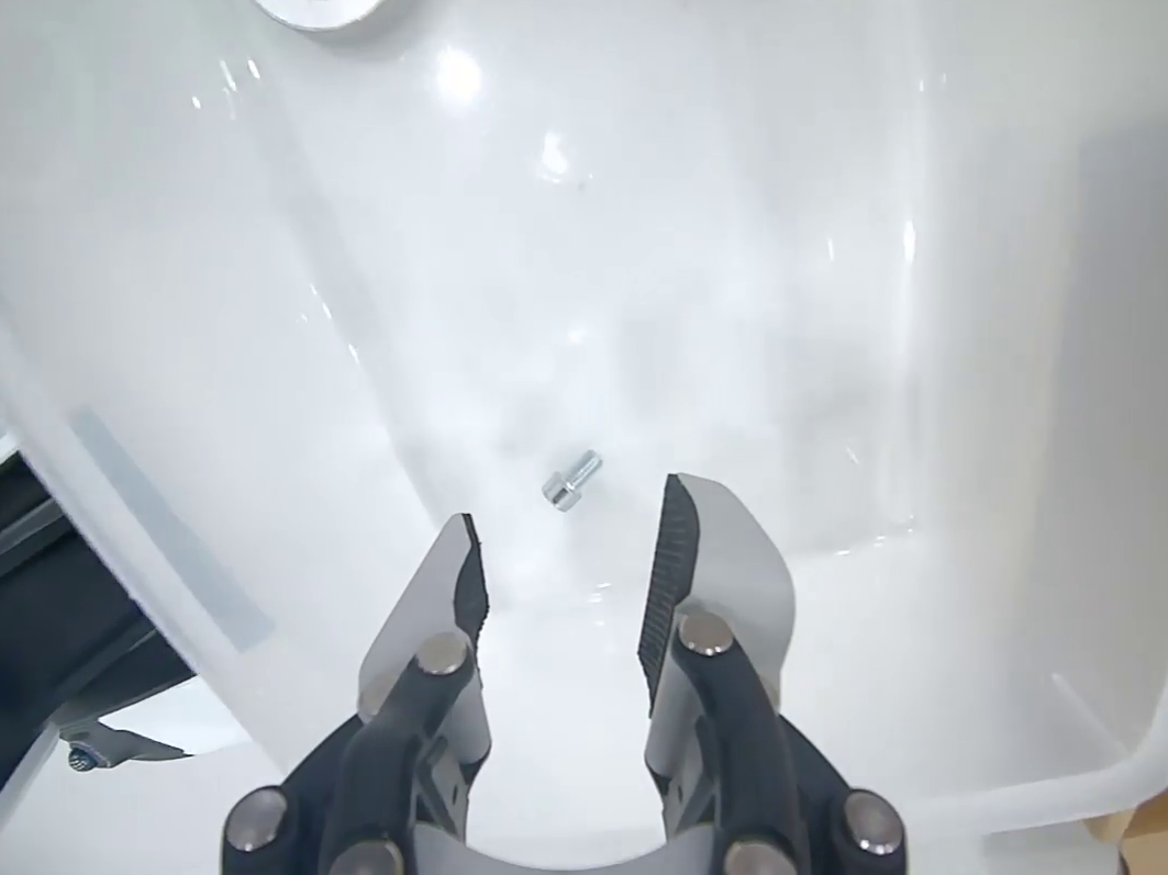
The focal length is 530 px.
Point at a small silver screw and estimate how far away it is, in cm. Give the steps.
Pixel: (571, 480)
Opposite edges: (550, 502), (599, 454)
Size in pixels = √((599 − 550)² + (502 − 454)²) = 69 px
Actual size ≈ 2.6 cm
Distance = focal length × actual size ÷ size in pixels = 530 × 2.6 ÷ 69 = 20.0 cm
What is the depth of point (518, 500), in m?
0.205
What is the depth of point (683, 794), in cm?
7.7
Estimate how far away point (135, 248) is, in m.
0.168
